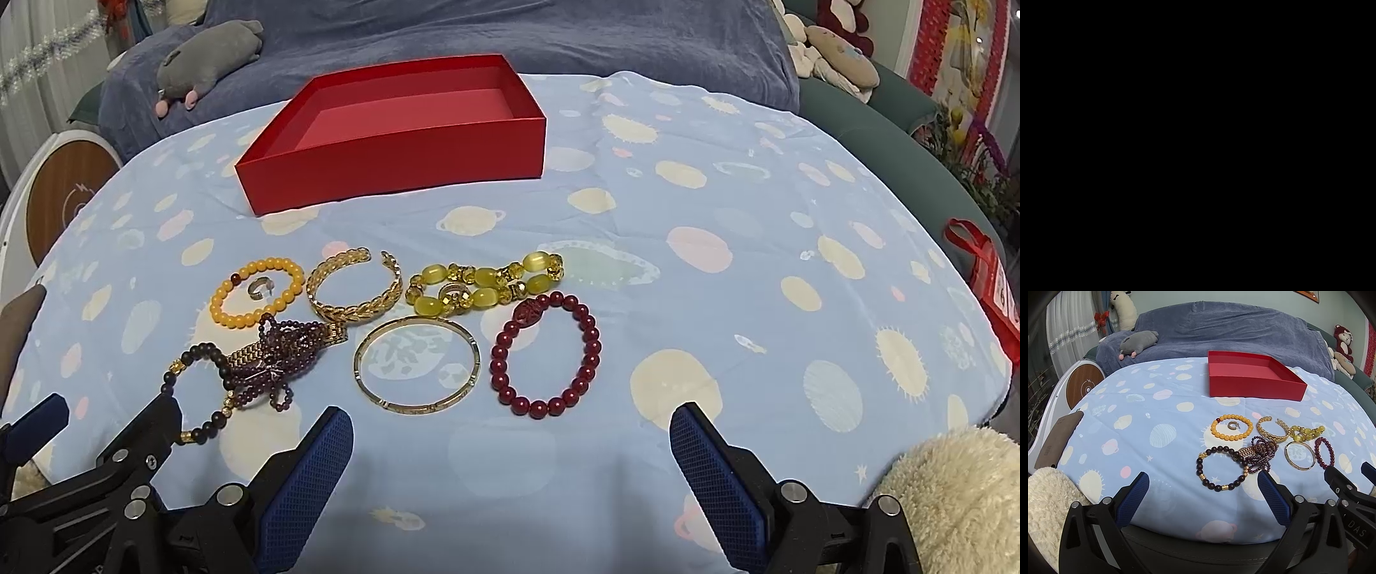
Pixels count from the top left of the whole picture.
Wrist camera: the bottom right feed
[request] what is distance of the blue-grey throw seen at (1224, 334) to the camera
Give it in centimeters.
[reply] ~100.5 cm
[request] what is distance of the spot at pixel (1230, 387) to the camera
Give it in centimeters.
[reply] ~25.7 cm
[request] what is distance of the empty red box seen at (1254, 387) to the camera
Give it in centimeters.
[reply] ~25.3 cm
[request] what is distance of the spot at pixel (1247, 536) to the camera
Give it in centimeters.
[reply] ~10.4 cm
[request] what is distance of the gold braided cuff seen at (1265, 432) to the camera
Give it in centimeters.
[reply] ~19.1 cm
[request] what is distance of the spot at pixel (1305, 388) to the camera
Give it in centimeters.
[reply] ~23.8 cm
